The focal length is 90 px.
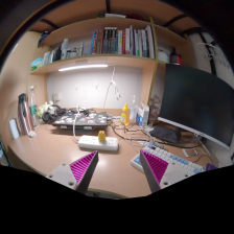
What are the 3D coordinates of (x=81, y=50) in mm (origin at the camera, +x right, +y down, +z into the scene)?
(-229, -418, 428)

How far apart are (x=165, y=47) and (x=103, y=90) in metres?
0.924

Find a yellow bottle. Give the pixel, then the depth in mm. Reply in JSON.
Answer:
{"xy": [126, 114], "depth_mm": 627}

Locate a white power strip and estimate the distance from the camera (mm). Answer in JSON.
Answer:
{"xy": [97, 143], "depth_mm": 381}

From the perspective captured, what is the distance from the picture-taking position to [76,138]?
0.416 meters

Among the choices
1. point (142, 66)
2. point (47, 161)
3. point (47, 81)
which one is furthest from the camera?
point (47, 81)

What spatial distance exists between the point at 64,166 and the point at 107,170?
0.233 metres

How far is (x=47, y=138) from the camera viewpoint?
1.314 feet

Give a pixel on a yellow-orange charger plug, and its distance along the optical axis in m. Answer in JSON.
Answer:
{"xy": [102, 135], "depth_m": 0.387}

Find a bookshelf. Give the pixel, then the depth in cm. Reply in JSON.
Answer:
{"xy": [110, 44], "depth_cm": 44.1}

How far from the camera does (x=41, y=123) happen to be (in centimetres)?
55.6

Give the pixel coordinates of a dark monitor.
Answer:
(195,99)

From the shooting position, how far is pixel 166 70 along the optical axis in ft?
1.436

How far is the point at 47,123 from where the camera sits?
1.861 ft

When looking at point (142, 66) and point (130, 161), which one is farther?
point (142, 66)

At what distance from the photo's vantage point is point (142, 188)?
0.206m

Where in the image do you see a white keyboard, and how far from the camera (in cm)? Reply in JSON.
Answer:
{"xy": [170, 160], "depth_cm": 27.3}

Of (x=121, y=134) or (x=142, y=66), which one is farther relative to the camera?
(x=142, y=66)

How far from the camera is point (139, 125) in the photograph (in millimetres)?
648

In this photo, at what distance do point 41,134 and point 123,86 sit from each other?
2.711ft

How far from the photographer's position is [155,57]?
43.1 centimetres

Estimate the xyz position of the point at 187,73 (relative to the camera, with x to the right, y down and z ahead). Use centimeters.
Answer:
(39.3, -24.1, 34.6)

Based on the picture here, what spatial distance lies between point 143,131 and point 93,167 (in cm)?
46.9
